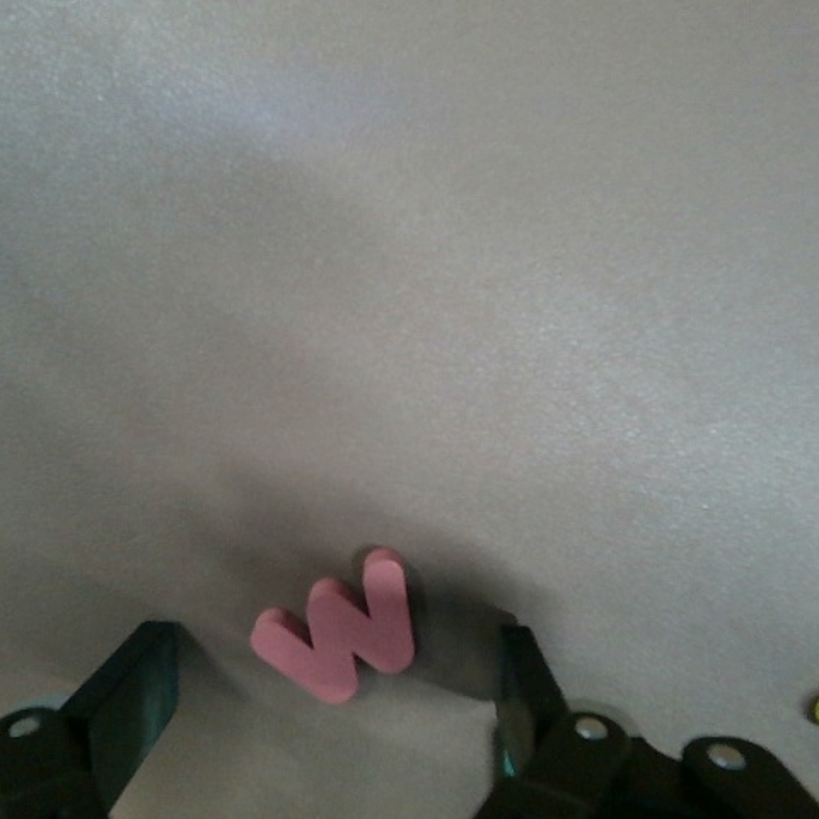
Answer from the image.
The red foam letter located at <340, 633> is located 0.027 meters from the end effector's fingertips.
